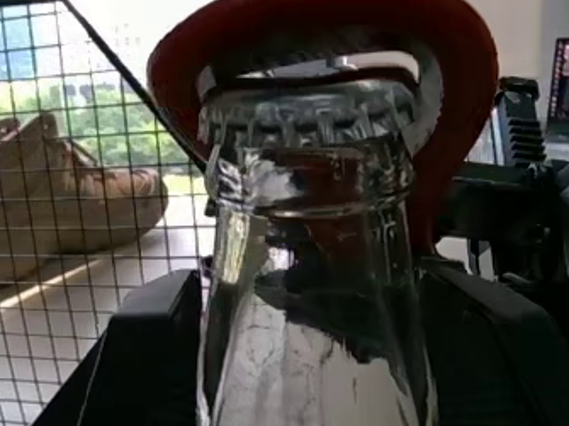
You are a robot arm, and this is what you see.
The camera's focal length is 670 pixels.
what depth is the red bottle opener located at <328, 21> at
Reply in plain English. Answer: The range from the camera to the red bottle opener located at <328, 21> is 0.08 m.
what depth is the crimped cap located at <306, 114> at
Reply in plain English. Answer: The range from the camera to the crimped cap located at <306, 114> is 0.08 m.
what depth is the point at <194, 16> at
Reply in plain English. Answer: The range from the camera to the point at <194, 16> is 0.08 m.
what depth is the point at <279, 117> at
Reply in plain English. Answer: The range from the camera to the point at <279, 117> is 0.08 m.
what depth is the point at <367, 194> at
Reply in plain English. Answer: The range from the camera to the point at <367, 194> is 0.09 m.
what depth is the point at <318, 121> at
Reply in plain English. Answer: The range from the camera to the point at <318, 121> is 0.08 m.
